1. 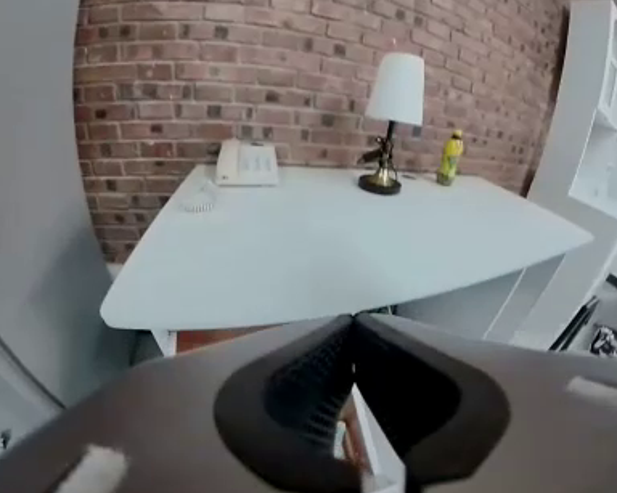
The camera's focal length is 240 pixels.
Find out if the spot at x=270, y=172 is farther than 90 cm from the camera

no

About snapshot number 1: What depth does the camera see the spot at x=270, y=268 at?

36.1 cm

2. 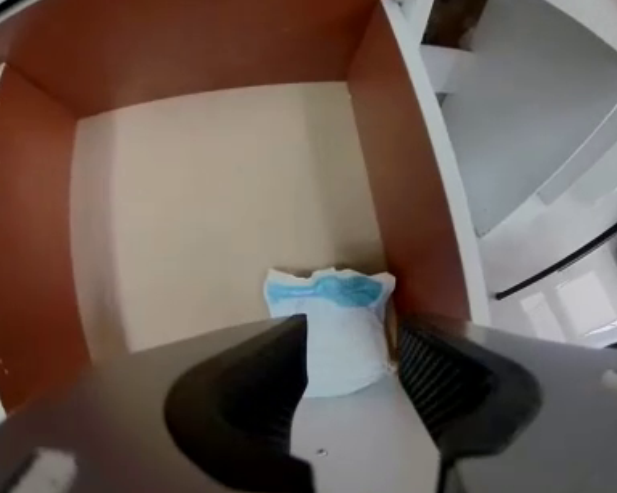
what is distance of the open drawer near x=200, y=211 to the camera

18.8 cm

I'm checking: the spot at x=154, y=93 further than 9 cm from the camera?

yes

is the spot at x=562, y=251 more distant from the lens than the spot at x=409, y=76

yes

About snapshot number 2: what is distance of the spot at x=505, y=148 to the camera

47.4 cm

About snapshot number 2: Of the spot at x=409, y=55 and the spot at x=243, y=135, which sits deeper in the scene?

the spot at x=243, y=135

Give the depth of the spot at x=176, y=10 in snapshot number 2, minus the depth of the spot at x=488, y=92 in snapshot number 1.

-65.0 cm

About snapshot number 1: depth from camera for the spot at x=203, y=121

66.1 cm

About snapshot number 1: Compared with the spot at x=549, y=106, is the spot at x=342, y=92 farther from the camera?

no

